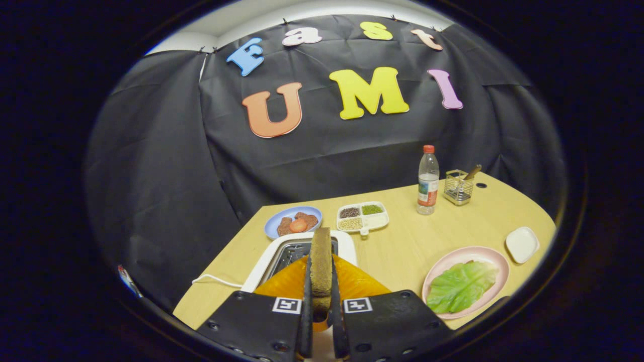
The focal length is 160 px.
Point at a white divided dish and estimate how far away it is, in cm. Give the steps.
Position in the image: (363, 217)
Opposite edges: (336, 223), (388, 214)
Size in pixels = sqrt((388 - 336)**2 + (223 - 214)**2) = 53 px
Real size ~ 16.3 cm
Depth = focal length * real size / size in pixels = 160 * 16.3 / 53 = 49.2 cm
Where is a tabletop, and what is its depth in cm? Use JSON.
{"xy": [402, 241], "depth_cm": 35.0}
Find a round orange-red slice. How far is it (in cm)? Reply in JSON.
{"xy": [298, 225], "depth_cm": 49.3}
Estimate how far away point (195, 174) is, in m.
0.620
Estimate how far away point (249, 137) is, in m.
0.740
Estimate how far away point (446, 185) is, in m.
0.465
